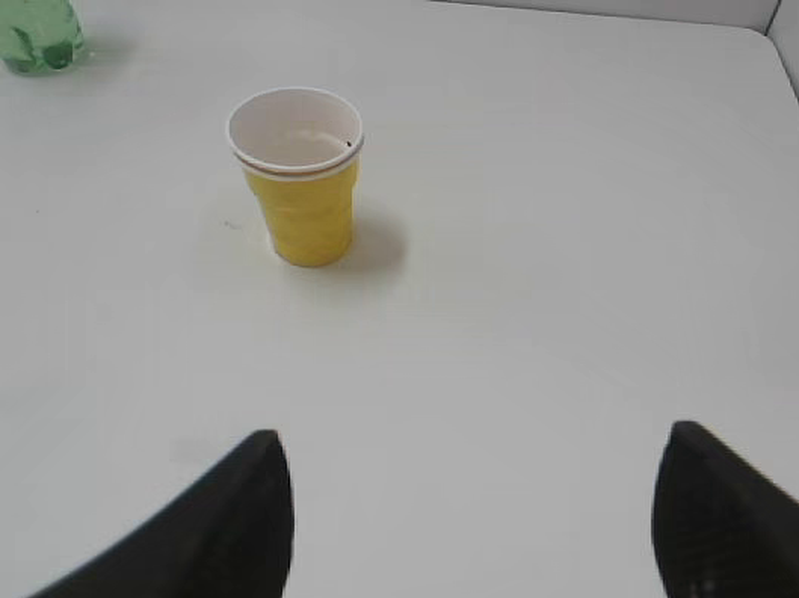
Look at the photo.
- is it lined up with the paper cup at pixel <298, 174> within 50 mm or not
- No
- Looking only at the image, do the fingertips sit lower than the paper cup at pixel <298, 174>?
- Yes
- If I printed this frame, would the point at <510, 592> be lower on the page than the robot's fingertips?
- Yes
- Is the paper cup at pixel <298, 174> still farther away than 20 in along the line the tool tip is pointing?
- No
